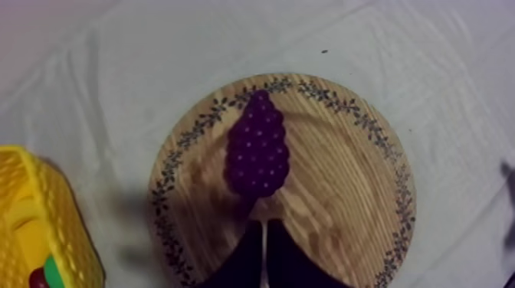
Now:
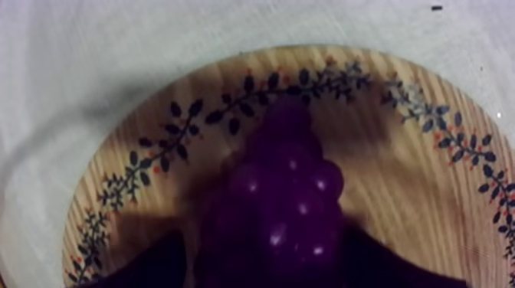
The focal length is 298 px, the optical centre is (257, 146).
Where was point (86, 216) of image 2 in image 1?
[169, 154]
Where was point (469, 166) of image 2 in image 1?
[345, 113]
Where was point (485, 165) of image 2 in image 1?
[354, 112]
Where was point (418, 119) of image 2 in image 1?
[315, 96]
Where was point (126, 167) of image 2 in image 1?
[193, 127]
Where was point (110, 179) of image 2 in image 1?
[184, 134]
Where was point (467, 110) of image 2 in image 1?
[338, 90]
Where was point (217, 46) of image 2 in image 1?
[230, 78]
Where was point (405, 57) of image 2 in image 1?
[309, 74]
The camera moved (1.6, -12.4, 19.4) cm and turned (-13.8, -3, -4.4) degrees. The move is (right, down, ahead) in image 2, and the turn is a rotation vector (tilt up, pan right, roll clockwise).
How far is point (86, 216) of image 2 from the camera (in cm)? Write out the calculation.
Match in image 1: (169, 154)
Lens distortion: too large to triangulate
Estimated depth ≈ 15.1 cm
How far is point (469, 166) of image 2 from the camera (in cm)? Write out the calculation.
Match in image 1: (345, 113)
Lens distortion: too large to triangulate
Estimated depth ≈ 13.2 cm
